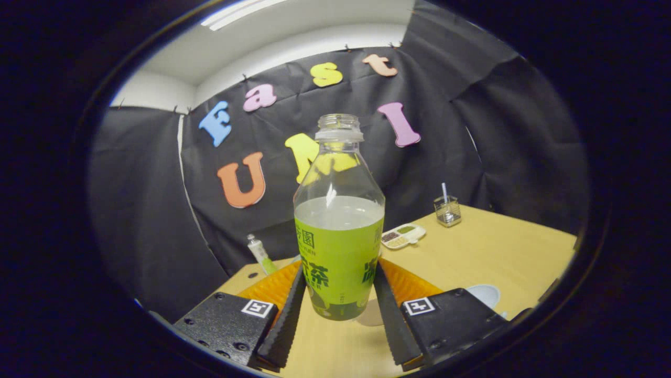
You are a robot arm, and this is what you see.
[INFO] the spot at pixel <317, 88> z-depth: 82.4 centimetres
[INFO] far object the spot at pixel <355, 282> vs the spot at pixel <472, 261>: the spot at pixel <472, 261>
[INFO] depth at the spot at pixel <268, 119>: 83.9 centimetres
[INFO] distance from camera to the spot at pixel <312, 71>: 81.3 centimetres
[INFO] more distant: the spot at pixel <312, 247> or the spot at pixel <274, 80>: the spot at pixel <274, 80>
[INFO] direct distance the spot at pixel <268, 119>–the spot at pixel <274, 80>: 38.4 centimetres
